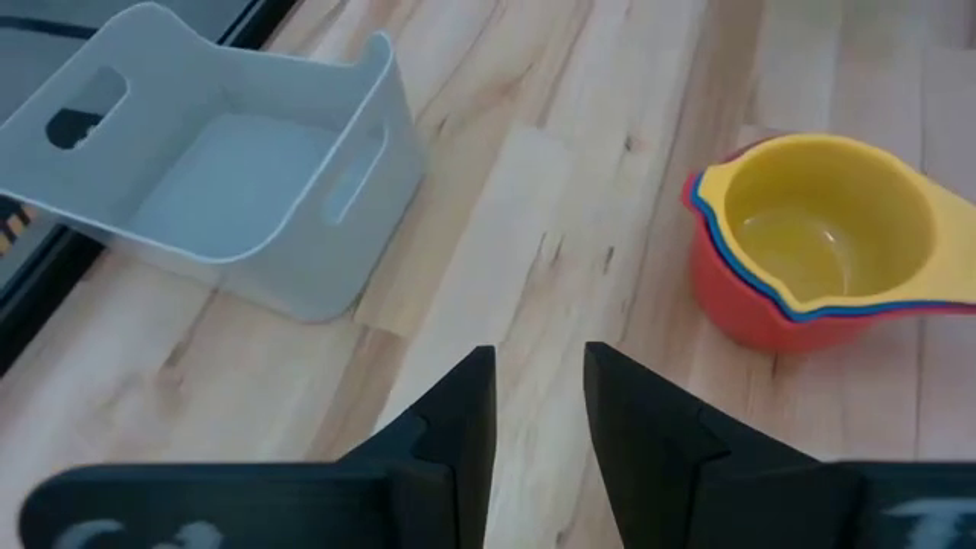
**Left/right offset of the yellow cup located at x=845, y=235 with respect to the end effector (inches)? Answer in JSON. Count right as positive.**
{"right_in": 6}

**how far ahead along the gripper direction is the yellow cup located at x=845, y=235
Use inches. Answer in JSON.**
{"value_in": 5}

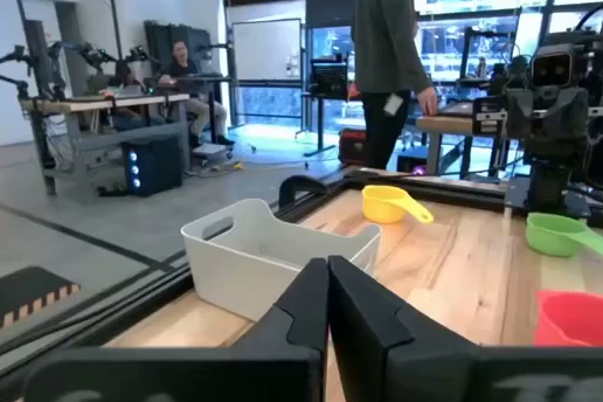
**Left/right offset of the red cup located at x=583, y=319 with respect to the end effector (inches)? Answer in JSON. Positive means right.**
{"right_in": 10}

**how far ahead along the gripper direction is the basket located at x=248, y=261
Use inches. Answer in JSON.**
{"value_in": 9}

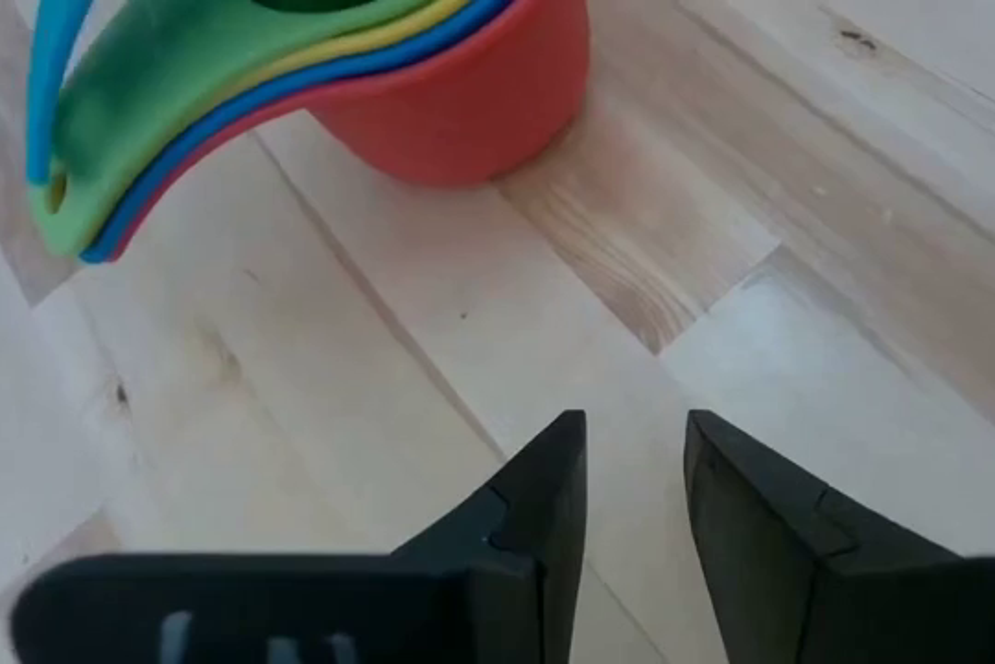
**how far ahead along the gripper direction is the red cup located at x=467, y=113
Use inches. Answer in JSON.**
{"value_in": 2}

